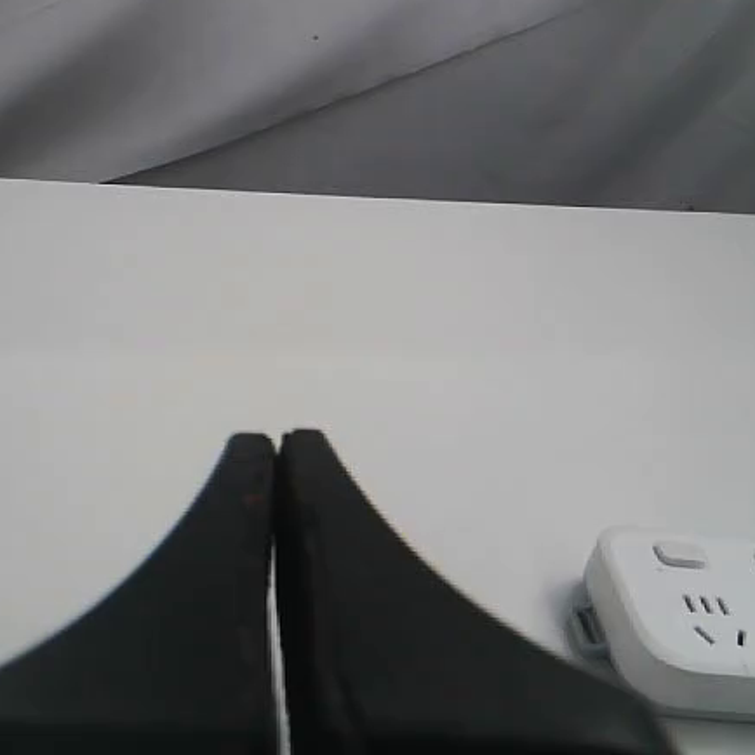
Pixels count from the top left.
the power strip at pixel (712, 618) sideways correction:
Right: 15.4 centimetres.
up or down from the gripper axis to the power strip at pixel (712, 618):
Down.
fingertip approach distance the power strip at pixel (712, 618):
14.7 centimetres.
